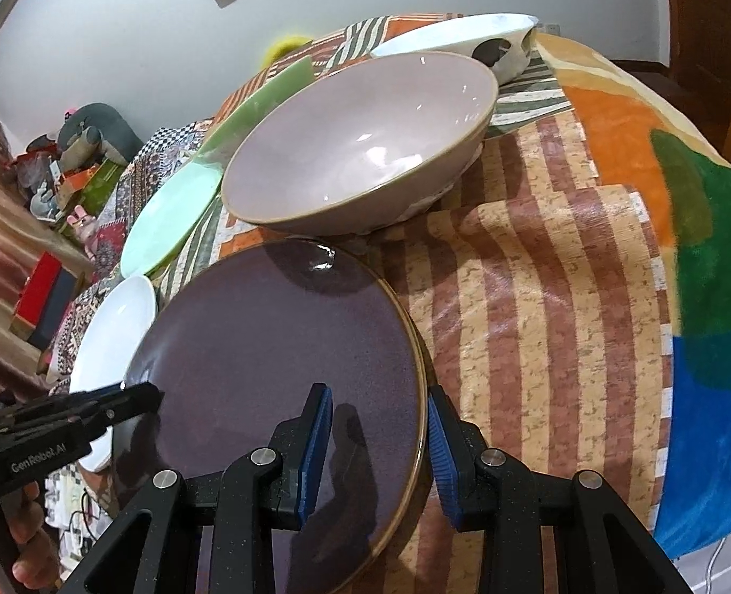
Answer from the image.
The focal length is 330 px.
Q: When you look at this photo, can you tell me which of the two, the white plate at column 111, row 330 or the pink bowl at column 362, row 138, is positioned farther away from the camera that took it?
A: the white plate
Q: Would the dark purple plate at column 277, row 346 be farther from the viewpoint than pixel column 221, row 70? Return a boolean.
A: false
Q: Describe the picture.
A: A black robotic gripper reaches for the rim of a dark purple plate, with a pale pinkish bowl and other dishes nearby on patterned cloths.
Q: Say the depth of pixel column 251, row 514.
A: approx. 5.5 centimeters
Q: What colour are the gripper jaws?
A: Black with blue inner pads
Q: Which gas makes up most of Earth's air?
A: Nitrogen
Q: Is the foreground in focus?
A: Yes, the items in the foreground look fairly sharp and clear.
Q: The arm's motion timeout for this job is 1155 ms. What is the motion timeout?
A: The motion timeout is 1155 ms.
